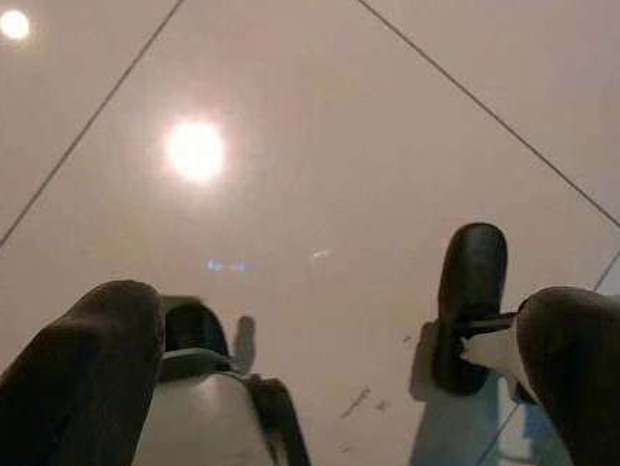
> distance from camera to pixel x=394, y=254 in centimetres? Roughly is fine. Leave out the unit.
61
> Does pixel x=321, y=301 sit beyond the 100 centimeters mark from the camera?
Nope
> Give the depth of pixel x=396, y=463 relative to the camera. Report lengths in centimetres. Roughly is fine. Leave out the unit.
62
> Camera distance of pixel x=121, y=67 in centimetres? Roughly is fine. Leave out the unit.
56
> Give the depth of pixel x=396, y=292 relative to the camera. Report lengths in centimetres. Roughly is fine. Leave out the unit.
61
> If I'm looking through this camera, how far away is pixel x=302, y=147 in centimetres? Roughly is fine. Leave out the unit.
60
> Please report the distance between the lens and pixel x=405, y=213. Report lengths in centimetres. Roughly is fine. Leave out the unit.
62
